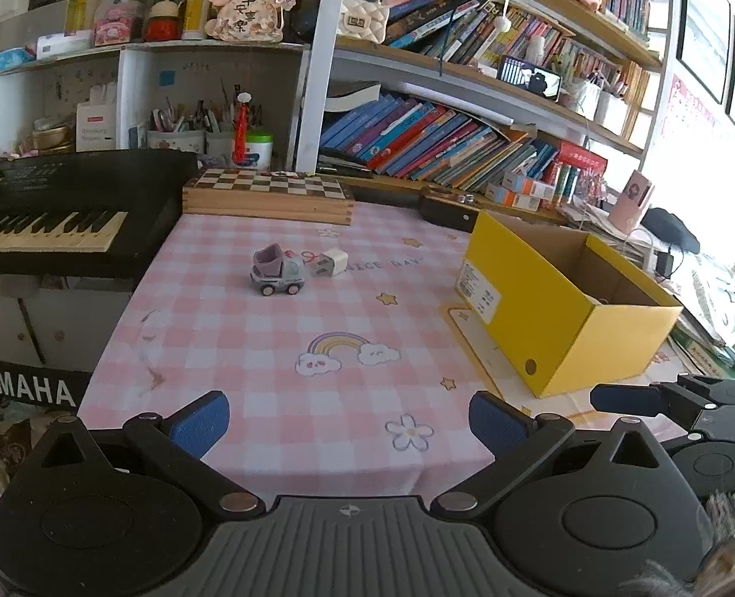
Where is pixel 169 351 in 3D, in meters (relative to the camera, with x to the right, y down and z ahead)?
(-0.176, 0.047, 0.299)

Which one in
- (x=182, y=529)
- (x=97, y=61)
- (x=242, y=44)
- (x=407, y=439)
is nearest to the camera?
(x=182, y=529)

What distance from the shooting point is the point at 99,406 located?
0.227 meters

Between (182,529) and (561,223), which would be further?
(561,223)

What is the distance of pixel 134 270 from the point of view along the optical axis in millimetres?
410

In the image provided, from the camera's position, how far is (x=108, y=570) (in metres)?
0.034

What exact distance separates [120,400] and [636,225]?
1070 millimetres

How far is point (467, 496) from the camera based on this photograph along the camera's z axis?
61 millimetres

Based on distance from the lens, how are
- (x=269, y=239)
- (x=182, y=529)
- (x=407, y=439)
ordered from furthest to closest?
(x=269, y=239) → (x=407, y=439) → (x=182, y=529)

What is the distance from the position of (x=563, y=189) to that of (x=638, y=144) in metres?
0.321

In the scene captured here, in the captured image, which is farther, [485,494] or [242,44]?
[242,44]

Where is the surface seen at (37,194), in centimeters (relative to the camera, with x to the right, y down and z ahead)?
(-57.0, -18.8, 43.9)

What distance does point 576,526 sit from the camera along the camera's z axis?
4.8 centimetres

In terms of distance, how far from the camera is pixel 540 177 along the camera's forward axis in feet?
2.912

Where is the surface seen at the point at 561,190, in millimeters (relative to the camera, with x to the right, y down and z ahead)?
(538, -299, 904)

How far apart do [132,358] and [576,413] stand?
1.424 feet

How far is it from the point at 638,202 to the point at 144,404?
103.0 cm

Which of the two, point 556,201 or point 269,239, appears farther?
point 556,201

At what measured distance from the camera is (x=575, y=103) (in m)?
0.689

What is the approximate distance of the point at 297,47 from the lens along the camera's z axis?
0.604 metres

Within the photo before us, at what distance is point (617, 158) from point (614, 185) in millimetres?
96

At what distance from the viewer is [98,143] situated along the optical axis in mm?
622

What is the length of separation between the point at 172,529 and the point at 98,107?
90.5 cm
